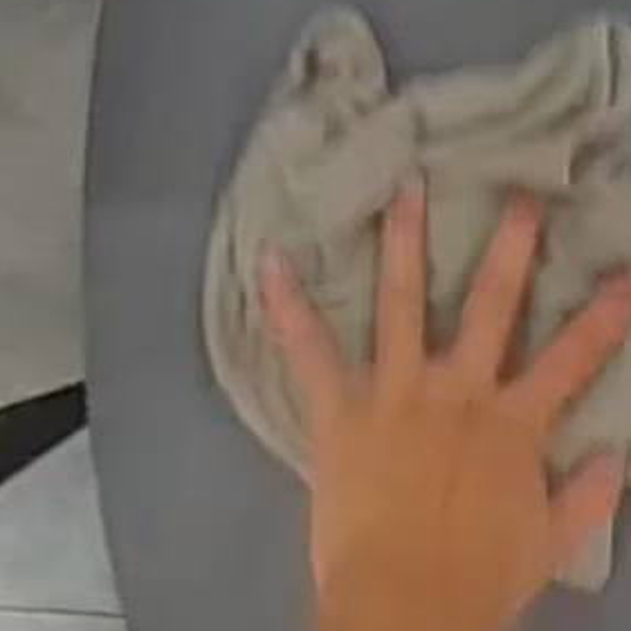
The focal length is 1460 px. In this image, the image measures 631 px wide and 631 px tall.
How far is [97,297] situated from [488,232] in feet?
0.557

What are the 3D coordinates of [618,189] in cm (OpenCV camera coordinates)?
(12.1, -5.0, 57.6)

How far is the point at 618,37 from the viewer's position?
569 millimetres

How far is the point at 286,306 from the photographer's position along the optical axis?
0.588m

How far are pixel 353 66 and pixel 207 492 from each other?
18.9 centimetres

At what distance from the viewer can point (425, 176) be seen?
583 mm

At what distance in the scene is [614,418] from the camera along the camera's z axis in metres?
0.600

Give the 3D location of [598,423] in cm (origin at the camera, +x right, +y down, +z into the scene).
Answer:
(11.6, 4.4, 60.1)

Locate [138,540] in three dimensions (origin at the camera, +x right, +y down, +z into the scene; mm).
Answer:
(-75, 95, 627)

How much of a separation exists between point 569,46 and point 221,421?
210mm

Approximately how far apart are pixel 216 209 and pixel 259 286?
3.7 cm

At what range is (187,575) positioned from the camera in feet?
2.037

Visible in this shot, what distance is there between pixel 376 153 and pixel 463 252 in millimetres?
54

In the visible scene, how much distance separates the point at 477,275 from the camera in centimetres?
58.4

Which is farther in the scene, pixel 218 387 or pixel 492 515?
pixel 218 387

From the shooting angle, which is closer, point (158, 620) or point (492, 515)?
point (492, 515)

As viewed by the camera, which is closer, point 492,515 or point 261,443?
point 492,515

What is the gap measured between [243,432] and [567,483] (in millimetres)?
135

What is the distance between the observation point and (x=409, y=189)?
1.906ft

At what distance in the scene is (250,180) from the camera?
1.957ft

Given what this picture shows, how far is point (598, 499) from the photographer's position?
60.6 centimetres
